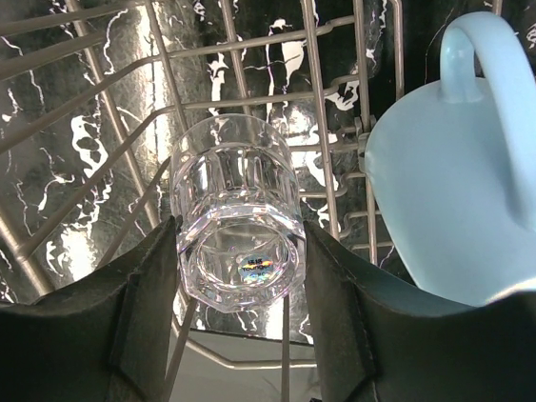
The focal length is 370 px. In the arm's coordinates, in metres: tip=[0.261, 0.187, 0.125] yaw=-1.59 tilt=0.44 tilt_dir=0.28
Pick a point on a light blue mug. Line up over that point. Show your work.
Light blue mug: pixel (456, 153)
Going straight down, the gripper lands at: (241, 229)
Offset right in the picture ≈ 0.080 m
Offset up in the picture ≈ 0.030 m
Picture right, in the arm's axes = (cos(yaw), sin(yaw)) = (cos(-1.59), sin(-1.59)) = (-0.019, -1.000)
Picture up, in the arm's axes = (-sin(yaw), cos(yaw)) = (1.000, -0.019)
Move = offset right × picture right + offset up × picture up = 0.080 × (-0.019, -1.000) + 0.030 × (1.000, -0.019) = (0.028, -0.081) m
New position = tip + move = (0.261, 0.187) + (0.028, -0.081) = (0.289, 0.106) m
Length of the move = √(0.028² + (-0.081)²) = 0.086 m
Lined up to begin with (within 0.02 m)? 0.086 ≥ 0.02, so no
